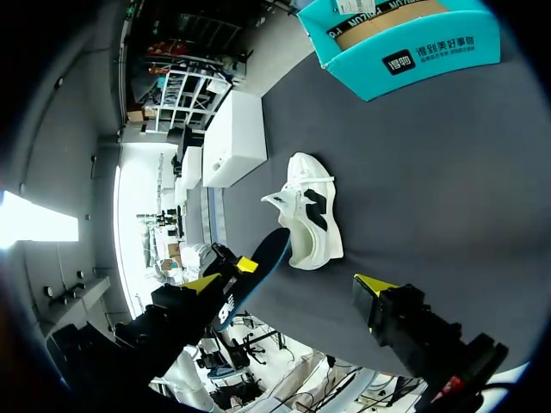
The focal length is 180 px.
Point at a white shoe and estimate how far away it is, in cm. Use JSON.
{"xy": [305, 200], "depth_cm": 39.1}
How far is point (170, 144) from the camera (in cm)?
391.9
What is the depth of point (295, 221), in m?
0.41
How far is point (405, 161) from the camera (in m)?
0.28
